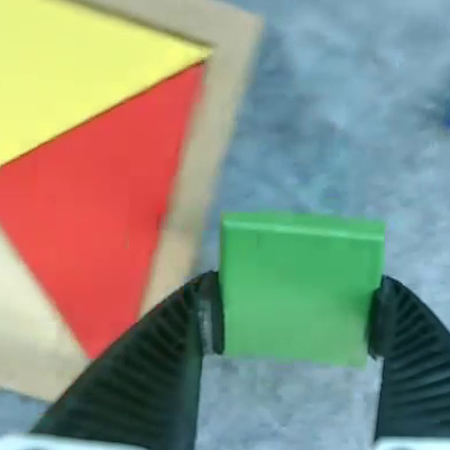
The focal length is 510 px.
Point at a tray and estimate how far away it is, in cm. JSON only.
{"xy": [232, 45], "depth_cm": 12.3}
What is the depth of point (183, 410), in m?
0.085
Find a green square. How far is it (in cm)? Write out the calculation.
Position in the image: (300, 275)
Opposite edges: (220, 280), (372, 294)
Apparent size = √((372 − 220)² + (294 − 280)²) = 153 px
Physical size ≈ 3.4 cm
Depth = focal length × physical size ÷ apparent size = 510 × 3.4 ÷ 153 = 11.3 cm
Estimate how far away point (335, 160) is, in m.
0.139
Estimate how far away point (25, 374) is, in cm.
14.5
